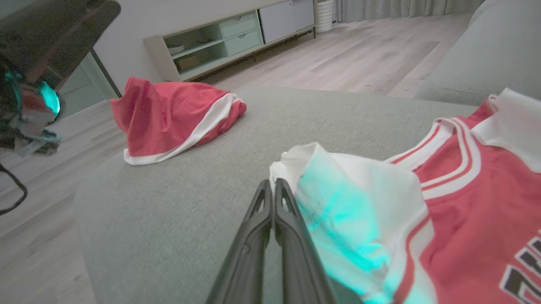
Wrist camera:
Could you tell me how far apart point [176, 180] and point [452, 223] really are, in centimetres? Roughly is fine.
The distance from point [176, 180] to point [452, 223] is 30 centimetres.
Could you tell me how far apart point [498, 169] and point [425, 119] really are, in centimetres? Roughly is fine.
The distance from point [498, 169] to point [425, 119] is 12 centimetres.
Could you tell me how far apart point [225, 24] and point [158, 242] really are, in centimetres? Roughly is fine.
The distance from point [225, 24] to point [158, 242] is 214 centimetres.
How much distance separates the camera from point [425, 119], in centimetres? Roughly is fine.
Point [425, 119] is at a depth of 27 centimetres.
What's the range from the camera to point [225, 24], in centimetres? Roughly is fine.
In this image, the depth of point [225, 24] is roughly 184 centimetres.
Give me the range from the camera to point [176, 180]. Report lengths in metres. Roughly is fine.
Along the camera's viewing axis, point [176, 180] is 0.29 metres out.
